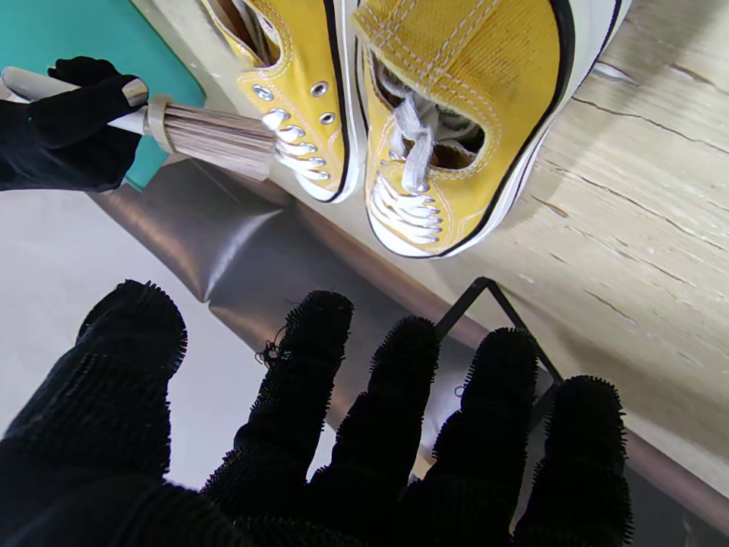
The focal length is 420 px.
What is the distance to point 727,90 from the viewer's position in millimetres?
127

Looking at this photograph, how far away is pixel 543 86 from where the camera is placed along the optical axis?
4.07 inches

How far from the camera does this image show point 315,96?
0.674 ft

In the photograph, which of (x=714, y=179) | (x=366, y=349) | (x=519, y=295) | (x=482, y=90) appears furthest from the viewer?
(x=366, y=349)

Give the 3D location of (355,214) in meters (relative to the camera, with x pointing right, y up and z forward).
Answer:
(-0.013, 0.072, 0.515)

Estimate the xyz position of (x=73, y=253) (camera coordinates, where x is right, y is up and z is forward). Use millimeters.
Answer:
(-493, 35, 657)

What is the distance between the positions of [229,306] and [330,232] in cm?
18.7

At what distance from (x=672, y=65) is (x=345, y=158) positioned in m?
0.17

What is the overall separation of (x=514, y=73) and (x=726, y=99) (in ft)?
0.25

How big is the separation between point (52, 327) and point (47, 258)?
12.5 cm

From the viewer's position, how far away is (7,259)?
661mm

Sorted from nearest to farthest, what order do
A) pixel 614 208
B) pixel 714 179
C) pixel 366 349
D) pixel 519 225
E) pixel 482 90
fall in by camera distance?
pixel 482 90 < pixel 714 179 < pixel 614 208 < pixel 519 225 < pixel 366 349

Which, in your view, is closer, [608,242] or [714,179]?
[714,179]

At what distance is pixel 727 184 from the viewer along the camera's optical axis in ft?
0.50

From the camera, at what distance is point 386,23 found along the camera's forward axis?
0.09 m

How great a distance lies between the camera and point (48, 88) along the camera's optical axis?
0.780ft

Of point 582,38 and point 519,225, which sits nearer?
point 582,38

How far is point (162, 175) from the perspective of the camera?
686 mm

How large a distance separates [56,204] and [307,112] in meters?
0.70

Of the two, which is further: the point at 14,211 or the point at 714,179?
the point at 14,211

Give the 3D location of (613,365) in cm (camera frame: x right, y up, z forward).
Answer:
(19.3, -7.2, 34.2)

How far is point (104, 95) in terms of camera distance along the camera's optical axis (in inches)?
9.30

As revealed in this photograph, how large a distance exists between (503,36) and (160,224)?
676mm
